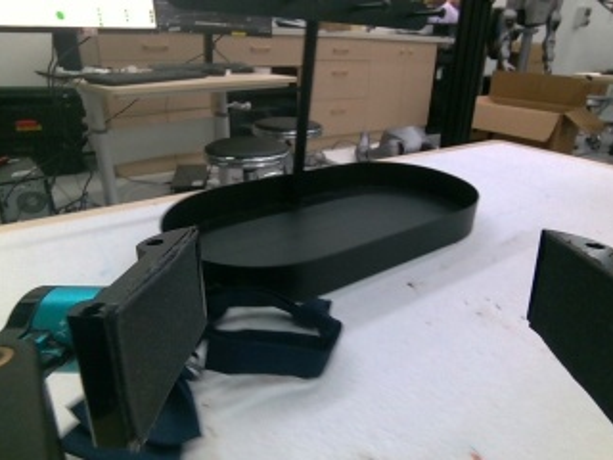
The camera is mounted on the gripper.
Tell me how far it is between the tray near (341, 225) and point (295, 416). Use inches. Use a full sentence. As the crow flies, the tray near (341, 225) to point (295, 416) is 9 in.
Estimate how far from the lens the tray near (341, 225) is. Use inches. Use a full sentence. Measured from the camera, the tray near (341, 225) is 15 in away.
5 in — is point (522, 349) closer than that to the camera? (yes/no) no
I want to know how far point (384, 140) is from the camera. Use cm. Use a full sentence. From the lens, point (384, 140) is about 284 cm away.
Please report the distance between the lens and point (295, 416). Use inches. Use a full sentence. From the lens, point (295, 416) is about 8 in away.
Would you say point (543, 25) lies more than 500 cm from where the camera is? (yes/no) no
